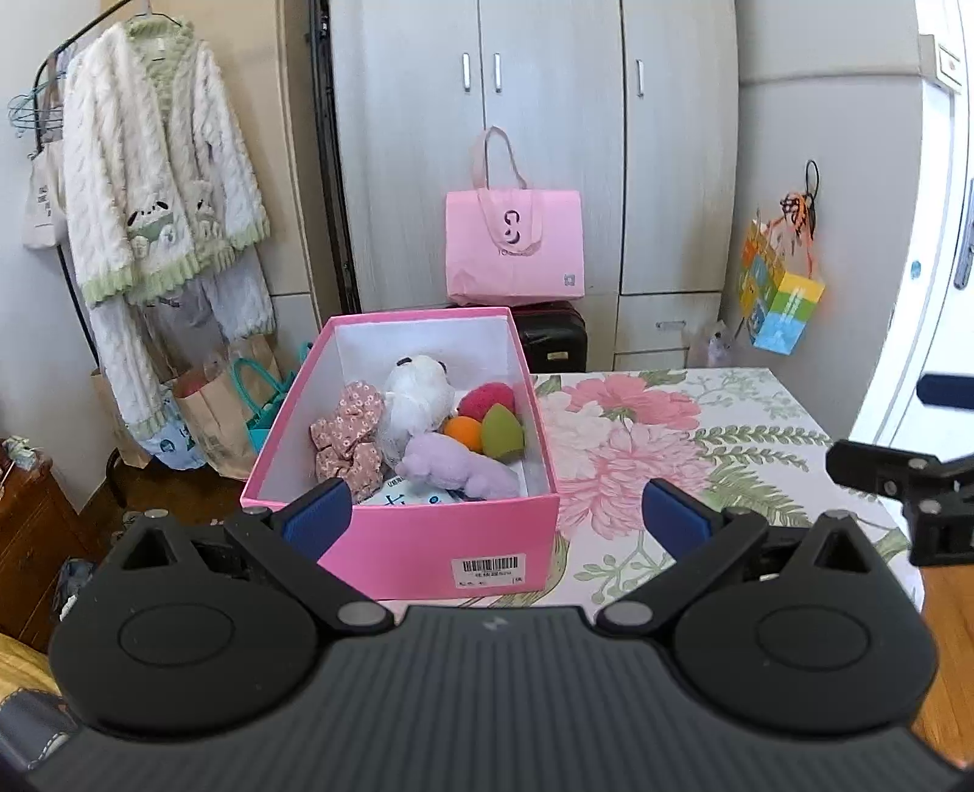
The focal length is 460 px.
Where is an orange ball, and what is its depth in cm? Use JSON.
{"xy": [464, 430], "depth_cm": 43.3}
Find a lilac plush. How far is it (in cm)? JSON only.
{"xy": [437, 460], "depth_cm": 36.4}
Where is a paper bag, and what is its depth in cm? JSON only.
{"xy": [214, 413], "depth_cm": 100.7}
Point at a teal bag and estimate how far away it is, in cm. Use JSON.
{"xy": [255, 427], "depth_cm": 101.9}
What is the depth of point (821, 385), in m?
0.795
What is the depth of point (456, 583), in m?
0.304
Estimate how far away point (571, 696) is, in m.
0.043
